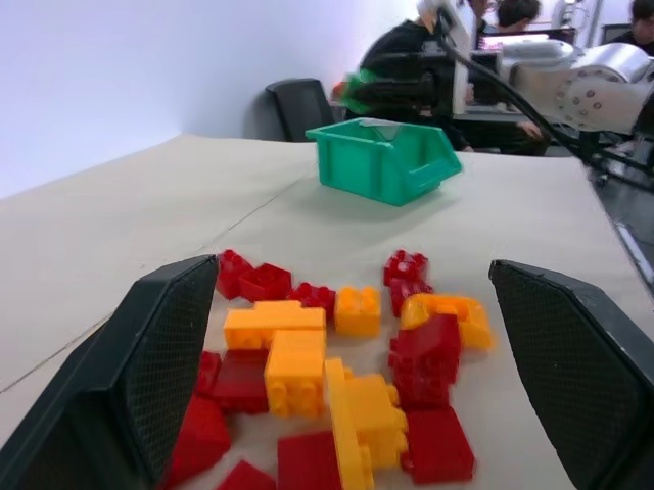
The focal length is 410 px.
**Question:** In a copy of this image mirrored left-to-right, is the yellow brick at pixel column 358, row 313 to the left or right of the block at pixel column 248, row 329?
**Answer:** Left

**Question:** Which direction, as seen by the camera, would carry the yellow brick at pixel column 358, row 313 toward the block at pixel column 248, row 329 rather than away from it: right or left?
**Answer:** Left

